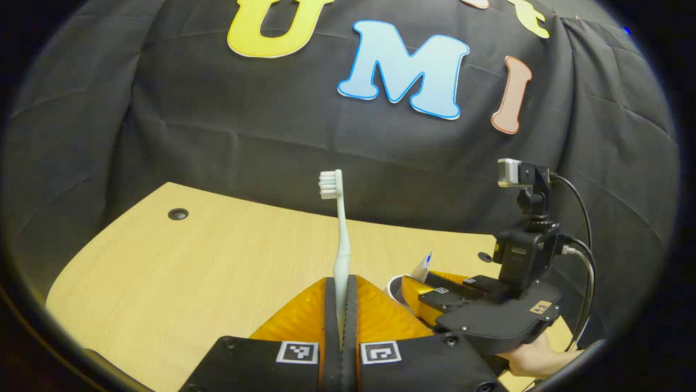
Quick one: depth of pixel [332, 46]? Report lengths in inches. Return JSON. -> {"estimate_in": 23.6}
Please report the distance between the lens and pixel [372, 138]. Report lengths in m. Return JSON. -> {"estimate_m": 0.737}
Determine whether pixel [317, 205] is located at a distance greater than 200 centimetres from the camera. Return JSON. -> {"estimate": false}
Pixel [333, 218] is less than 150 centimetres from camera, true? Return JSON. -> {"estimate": true}
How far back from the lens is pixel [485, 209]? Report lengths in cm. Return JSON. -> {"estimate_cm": 86.9}
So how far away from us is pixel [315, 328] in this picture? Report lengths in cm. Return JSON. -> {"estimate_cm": 8.5}
